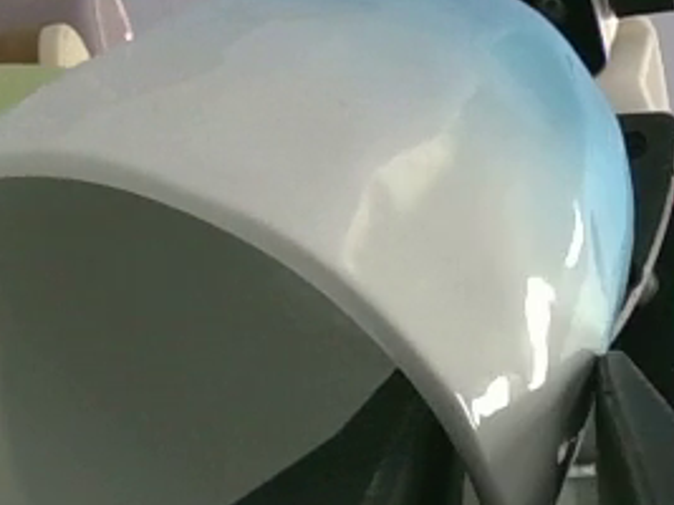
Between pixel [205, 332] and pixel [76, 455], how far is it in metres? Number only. 0.025
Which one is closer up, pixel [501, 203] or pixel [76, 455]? pixel [501, 203]
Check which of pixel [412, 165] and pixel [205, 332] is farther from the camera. pixel [205, 332]
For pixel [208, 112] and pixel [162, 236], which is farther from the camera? pixel [162, 236]
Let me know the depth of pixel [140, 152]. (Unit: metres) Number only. 0.112
